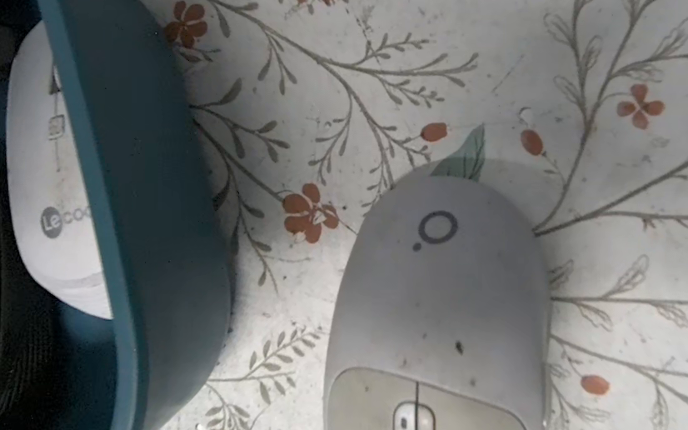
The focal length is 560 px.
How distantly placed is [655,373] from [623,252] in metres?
0.035

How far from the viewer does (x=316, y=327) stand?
0.196 meters

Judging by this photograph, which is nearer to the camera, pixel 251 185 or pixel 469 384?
pixel 469 384

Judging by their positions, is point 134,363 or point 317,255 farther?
point 317,255

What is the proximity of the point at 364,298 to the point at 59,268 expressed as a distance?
3.77 inches

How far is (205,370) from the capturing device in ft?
0.605

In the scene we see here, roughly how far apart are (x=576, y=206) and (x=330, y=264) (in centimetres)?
8.2

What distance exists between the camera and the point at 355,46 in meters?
0.183

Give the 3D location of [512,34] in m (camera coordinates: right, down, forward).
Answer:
(0.053, -0.053, 0.165)

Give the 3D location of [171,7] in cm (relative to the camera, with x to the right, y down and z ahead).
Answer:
(-5.9, -6.9, 20.4)

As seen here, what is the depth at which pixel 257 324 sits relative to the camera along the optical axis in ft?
0.667

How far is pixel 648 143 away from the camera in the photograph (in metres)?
0.155

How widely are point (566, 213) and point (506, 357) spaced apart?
50 mm

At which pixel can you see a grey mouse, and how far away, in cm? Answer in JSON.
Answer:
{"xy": [435, 368], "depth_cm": 14.3}

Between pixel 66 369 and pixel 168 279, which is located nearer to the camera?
pixel 168 279

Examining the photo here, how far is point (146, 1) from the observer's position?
0.207m

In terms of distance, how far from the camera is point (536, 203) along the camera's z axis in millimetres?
168

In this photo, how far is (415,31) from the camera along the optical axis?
176 mm
